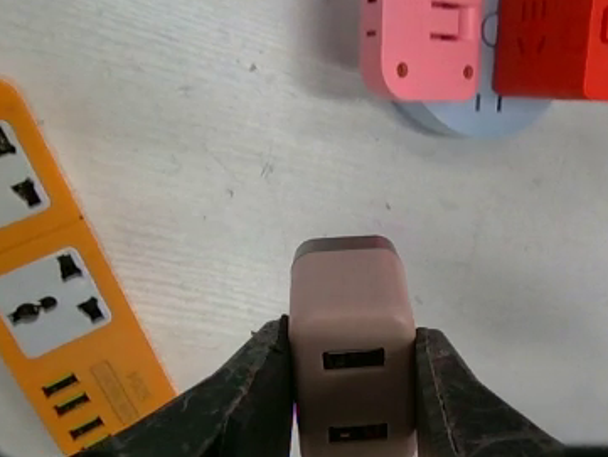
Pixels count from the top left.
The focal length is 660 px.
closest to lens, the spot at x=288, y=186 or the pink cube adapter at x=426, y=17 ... the pink cube adapter at x=426, y=17
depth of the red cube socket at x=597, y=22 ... 252 mm
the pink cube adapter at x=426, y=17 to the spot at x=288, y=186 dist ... 98 mm
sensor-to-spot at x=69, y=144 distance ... 278 mm
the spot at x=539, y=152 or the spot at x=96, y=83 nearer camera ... the spot at x=96, y=83
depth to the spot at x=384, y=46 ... 262 mm
